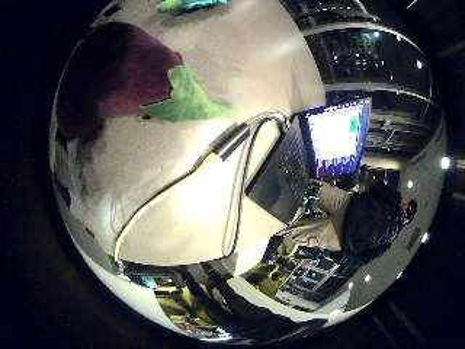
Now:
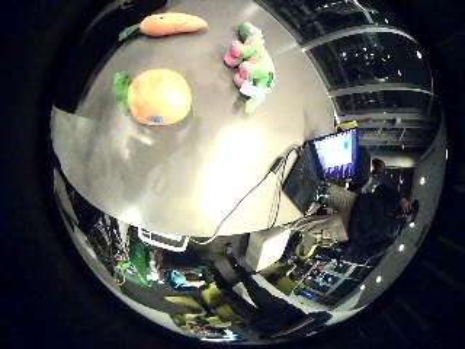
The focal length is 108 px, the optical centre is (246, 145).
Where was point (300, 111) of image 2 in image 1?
[284, 67]
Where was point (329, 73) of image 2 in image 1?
[318, 66]
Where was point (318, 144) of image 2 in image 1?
[313, 121]
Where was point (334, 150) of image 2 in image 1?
[336, 131]
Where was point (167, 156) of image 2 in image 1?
out of view
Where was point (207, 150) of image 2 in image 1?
out of view
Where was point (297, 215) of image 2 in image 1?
[277, 228]
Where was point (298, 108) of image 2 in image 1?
[282, 62]
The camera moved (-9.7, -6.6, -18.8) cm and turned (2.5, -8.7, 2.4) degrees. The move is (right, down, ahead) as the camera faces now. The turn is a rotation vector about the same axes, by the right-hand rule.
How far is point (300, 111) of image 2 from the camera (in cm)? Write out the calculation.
Match in image 1: (284, 67)
Lens distortion: too large to triangulate
Estimated depth ≈ 43.9 cm
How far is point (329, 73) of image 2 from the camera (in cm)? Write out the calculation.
Match in image 1: (318, 66)
Lens distortion: too large to triangulate
Estimated depth ≈ 200.1 cm
